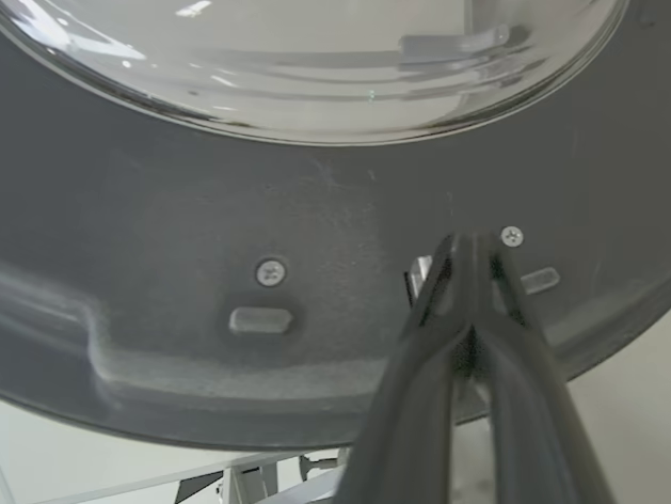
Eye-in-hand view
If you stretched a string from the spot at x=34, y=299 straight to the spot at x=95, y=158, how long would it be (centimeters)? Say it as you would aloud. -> Three centimetres
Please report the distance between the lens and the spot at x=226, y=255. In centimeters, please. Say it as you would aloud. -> Thirteen centimetres
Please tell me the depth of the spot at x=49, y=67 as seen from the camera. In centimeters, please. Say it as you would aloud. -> Fourteen centimetres
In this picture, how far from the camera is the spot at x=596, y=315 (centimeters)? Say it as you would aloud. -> Thirteen centimetres
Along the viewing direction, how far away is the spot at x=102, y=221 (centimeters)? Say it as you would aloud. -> Thirteen centimetres
